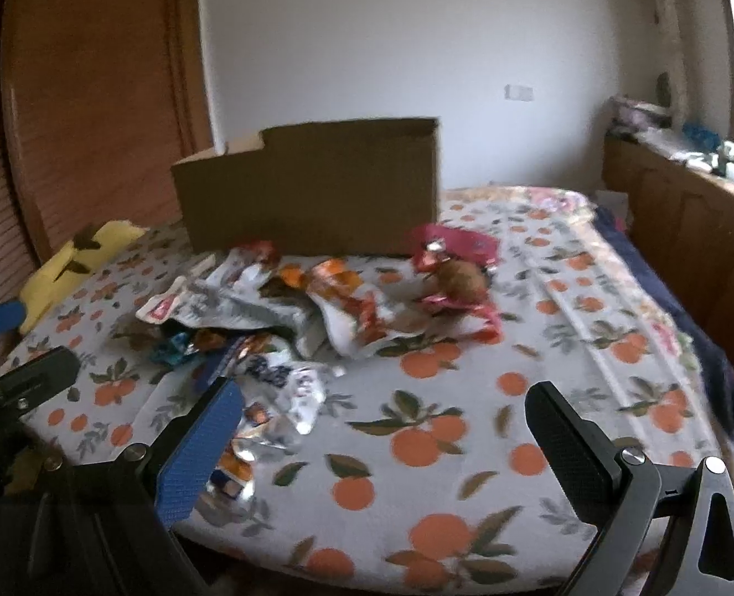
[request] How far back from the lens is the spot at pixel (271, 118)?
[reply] Maybe 188.9 cm.
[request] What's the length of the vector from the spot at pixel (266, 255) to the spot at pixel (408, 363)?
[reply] I get 18.6 cm.
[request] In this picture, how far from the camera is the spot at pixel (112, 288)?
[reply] About 35.3 cm.
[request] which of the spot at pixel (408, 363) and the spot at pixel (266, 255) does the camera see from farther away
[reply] I think the spot at pixel (266, 255).
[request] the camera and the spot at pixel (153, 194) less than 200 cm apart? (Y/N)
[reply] Y
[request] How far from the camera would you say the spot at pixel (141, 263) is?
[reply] I'd say 40.4 cm.
